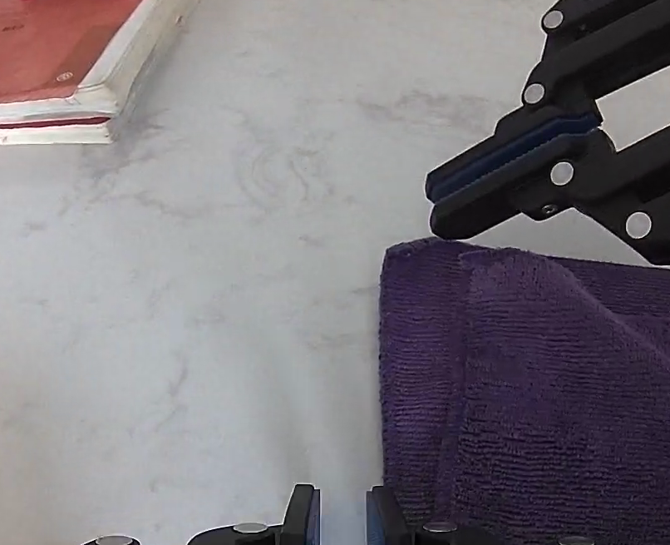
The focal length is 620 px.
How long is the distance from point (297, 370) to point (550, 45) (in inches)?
5.25

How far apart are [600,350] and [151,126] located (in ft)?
0.708

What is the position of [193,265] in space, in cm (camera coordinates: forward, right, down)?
(22.4, -5.2, -0.3)

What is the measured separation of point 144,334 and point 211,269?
1.40 inches

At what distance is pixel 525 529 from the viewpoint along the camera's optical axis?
6.37 inches

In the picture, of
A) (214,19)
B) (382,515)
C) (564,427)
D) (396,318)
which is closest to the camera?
(382,515)

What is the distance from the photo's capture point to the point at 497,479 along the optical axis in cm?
17.3

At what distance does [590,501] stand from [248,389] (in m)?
0.113

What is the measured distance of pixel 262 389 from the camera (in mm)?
193

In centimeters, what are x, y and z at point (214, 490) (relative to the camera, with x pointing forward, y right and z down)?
(17.1, -3.5, 6.3)

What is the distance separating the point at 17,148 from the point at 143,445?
0.573ft

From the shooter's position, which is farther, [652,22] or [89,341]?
[89,341]

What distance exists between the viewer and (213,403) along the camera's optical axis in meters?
0.189

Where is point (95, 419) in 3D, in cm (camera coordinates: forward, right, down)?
(18.3, -7.7, 4.5)

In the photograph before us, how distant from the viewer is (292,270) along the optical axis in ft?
0.737

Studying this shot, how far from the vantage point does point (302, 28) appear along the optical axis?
1.119ft

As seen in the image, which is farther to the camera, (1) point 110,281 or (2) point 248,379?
(1) point 110,281

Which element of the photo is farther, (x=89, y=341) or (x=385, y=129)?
(x=385, y=129)

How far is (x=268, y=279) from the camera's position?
221 millimetres

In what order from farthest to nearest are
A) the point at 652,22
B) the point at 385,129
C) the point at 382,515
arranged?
1. the point at 385,129
2. the point at 652,22
3. the point at 382,515

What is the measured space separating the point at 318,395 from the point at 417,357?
3.5cm

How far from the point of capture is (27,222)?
9.33 inches

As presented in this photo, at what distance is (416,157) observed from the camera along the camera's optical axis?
0.881 feet
